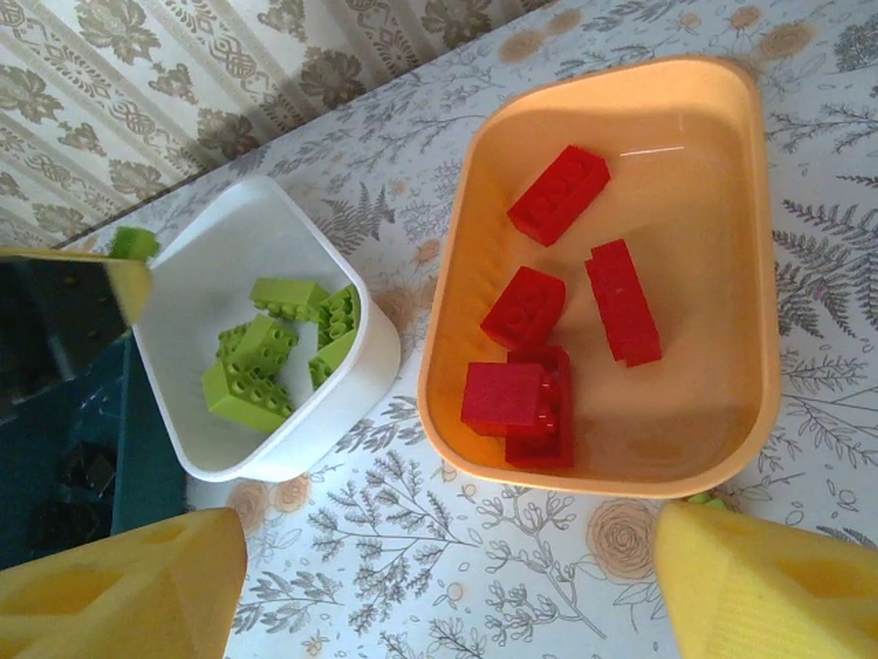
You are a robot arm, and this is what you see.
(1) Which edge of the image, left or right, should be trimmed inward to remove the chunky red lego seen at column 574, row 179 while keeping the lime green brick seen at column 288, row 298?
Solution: Right.
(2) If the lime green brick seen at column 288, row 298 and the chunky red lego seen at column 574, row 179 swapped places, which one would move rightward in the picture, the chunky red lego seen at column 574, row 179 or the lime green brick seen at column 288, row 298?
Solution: The lime green brick.
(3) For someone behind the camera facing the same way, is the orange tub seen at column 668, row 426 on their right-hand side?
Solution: Yes.
